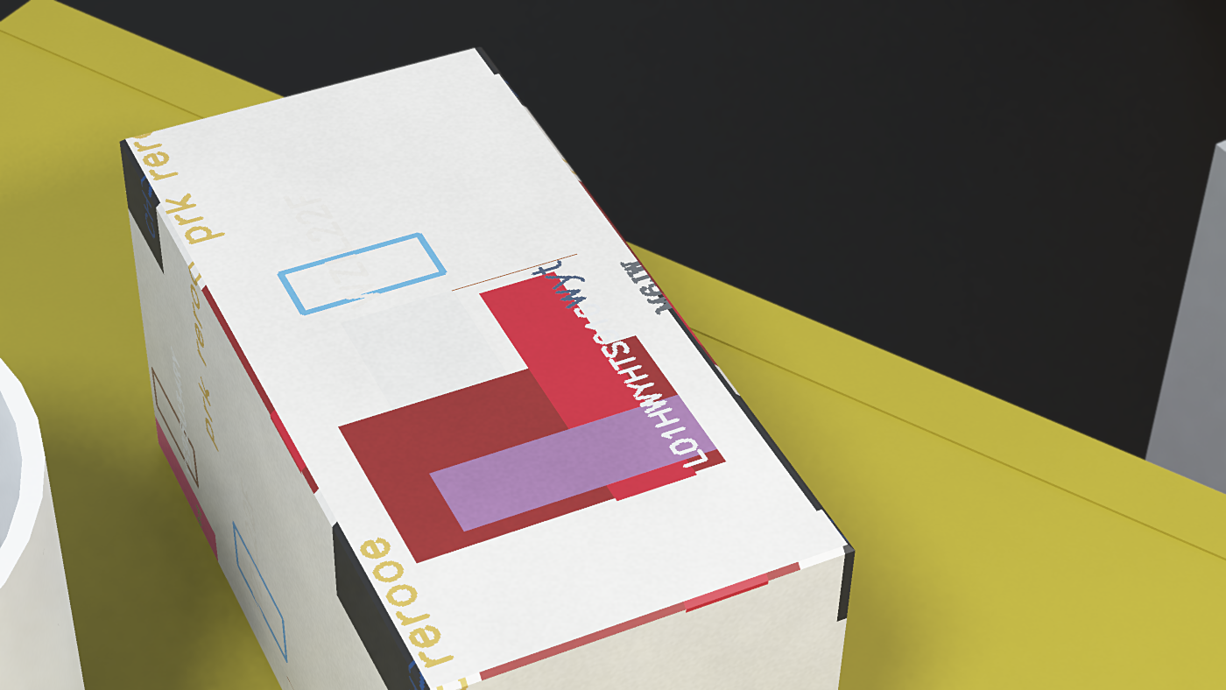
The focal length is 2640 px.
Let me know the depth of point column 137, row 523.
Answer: ~45.6 centimeters
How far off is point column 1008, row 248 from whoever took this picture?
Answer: ~251.1 centimeters
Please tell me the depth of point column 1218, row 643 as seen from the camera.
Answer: ~44.1 centimeters
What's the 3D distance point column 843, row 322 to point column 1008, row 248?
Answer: ~19.7 centimeters
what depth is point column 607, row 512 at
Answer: ~36.4 centimeters
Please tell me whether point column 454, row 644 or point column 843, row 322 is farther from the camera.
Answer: point column 843, row 322
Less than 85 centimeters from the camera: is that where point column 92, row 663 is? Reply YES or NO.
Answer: YES
